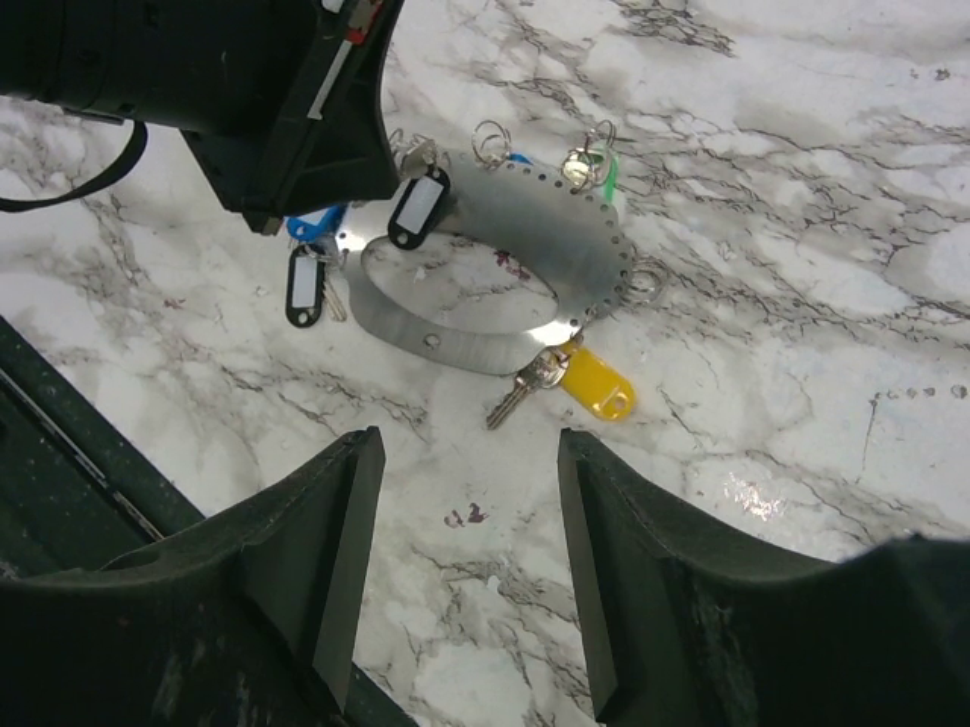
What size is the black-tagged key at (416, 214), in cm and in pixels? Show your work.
Real span: about 5.0 cm
Endpoints: (399, 248), (441, 169)
Span in the image = sqrt((441 - 399)^2 + (248 - 169)^2) = 89 px
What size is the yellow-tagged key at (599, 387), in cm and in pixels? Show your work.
Real span: about 3.9 cm
Endpoints: (568, 363), (630, 412)
Span in the image = sqrt((630 - 568)^2 + (412 - 363)^2) = 79 px
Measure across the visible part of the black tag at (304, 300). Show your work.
Real span: about 4.3 cm
Endpoints: (303, 328), (308, 255)
Span in the image = sqrt((308 - 303)^2 + (328 - 255)^2) = 73 px
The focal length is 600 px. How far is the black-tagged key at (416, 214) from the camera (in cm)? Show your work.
Distance from the camera = focal length * real span / span in the image = 600 * 5.0 / 89 = 33.7 cm
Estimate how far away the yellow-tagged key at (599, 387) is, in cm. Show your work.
Distance from the camera = focal length * real span / span in the image = 600 * 3.9 / 79 = 29.6 cm
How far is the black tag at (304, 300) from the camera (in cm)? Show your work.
Distance from the camera = focal length * real span / span in the image = 600 * 4.3 / 73 = 35.3 cm
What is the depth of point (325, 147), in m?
0.234
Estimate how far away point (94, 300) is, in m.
0.364
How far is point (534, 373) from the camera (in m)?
0.303
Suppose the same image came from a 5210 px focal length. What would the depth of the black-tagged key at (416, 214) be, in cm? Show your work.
Distance from the camera = focal length * real span / span in the image = 5210 * 5.0 / 89 = 292.7 cm
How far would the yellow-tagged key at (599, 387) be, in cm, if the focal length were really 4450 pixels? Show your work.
Distance from the camera = focal length * real span / span in the image = 4450 * 3.9 / 79 = 219.7 cm
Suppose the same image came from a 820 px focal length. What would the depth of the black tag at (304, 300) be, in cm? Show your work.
Distance from the camera = focal length * real span / span in the image = 820 * 4.3 / 73 = 48.3 cm
